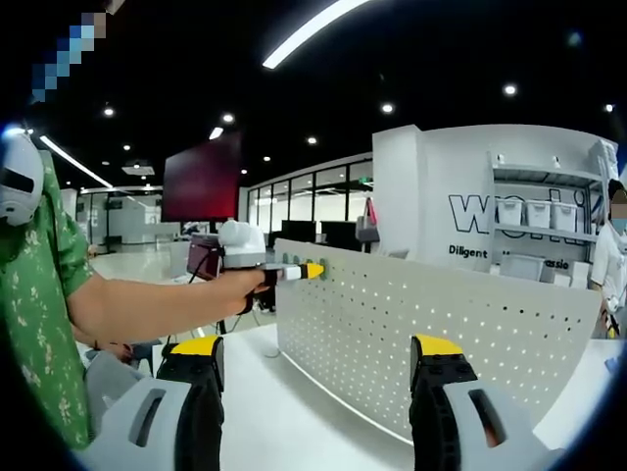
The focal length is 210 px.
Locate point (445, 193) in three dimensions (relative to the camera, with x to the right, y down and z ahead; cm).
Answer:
(164.1, -62.9, 223.1)

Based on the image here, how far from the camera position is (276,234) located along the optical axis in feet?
10.16

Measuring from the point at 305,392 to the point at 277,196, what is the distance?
18.431 feet

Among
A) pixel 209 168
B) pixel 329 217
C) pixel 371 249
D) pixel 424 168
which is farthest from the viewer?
pixel 329 217

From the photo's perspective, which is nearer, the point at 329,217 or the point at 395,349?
the point at 395,349

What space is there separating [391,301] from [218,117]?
3645 millimetres

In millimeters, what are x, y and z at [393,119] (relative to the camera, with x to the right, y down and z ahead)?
(1223, -1980, 2723)

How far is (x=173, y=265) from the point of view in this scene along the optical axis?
3.44 meters

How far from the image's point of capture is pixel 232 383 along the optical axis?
0.43 metres

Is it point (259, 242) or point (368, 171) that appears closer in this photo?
point (259, 242)

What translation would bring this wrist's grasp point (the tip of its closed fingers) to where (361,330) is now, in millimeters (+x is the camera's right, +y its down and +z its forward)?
(70, 103, 219)

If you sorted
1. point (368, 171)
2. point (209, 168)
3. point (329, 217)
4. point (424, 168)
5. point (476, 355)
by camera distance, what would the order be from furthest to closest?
point (329, 217) > point (368, 171) > point (424, 168) > point (209, 168) > point (476, 355)

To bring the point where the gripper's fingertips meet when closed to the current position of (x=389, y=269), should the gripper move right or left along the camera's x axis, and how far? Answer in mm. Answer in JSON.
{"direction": "right", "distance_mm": 100}

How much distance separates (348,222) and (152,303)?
3.42 metres

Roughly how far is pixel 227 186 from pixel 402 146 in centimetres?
247.8

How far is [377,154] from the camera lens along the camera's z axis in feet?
8.82

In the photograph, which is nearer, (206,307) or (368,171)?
(206,307)

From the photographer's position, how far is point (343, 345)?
384 mm

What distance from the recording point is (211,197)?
28.23 inches

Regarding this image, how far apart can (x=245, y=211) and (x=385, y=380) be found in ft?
21.39

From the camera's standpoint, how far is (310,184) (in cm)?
495.3

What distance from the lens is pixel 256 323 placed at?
2.27m

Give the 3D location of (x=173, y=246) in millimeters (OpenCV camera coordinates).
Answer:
(-2830, 74, 3395)

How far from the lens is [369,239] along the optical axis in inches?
106.78

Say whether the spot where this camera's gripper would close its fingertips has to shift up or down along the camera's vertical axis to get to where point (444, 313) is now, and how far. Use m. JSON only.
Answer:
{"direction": "down", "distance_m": 0.040}

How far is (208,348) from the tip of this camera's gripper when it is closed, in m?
0.08

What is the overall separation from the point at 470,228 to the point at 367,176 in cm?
221.3
